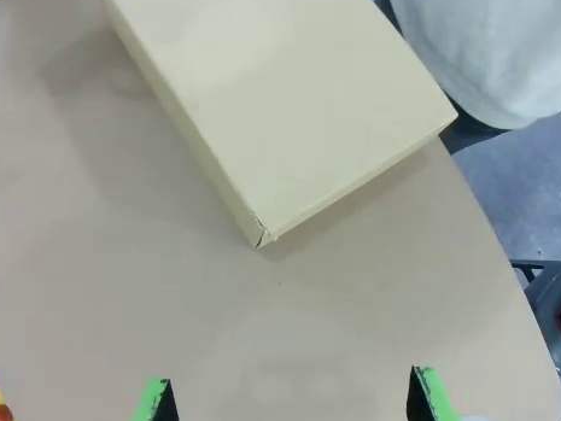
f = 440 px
**Question:** what is distance of pixel x=529, y=224 to the camera
(Unit: cm) Format: JSON
**Answer:** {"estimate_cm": 148.0}

**Question:** I need the actual distance from pixel x=342, y=237 to pixel x=391, y=305, not the on-screen one. (Unit: cm) Format: JSON
**Answer:** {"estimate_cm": 9.4}

**Question:** Where along the depth axis is the box at pixel x=269, y=79, counting from the camera, in cm? Format: JSON
**Answer:** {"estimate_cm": 36.4}

**Question:** What distance is pixel x=542, y=83 from the camera at, in cm? Format: JSON
**Answer:** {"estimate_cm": 48.7}

**Question:** Looking at this photo, what's the depth of pixel x=391, y=305, in cm? Format: JSON
**Answer:** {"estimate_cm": 46.1}

